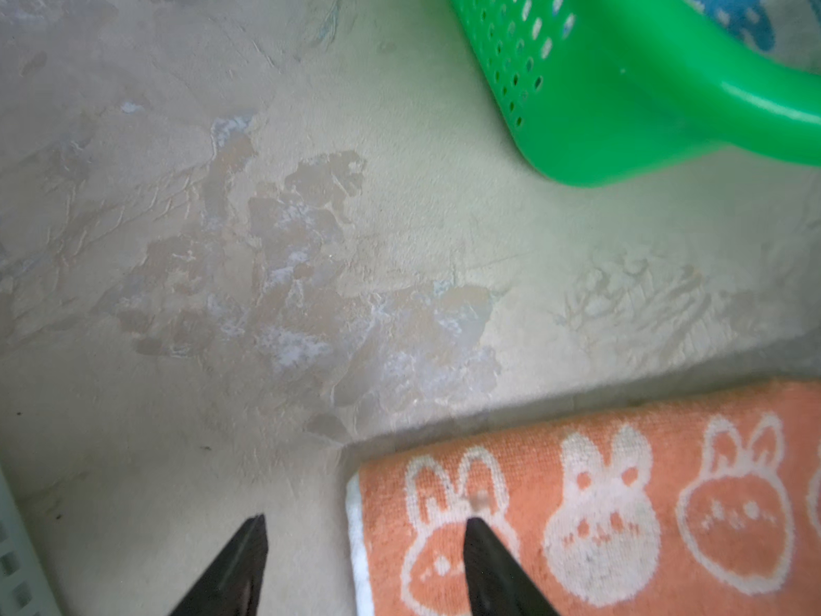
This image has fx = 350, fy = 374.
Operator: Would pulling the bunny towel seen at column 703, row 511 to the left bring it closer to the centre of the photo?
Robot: yes
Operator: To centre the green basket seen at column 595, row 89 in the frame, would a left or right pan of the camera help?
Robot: right
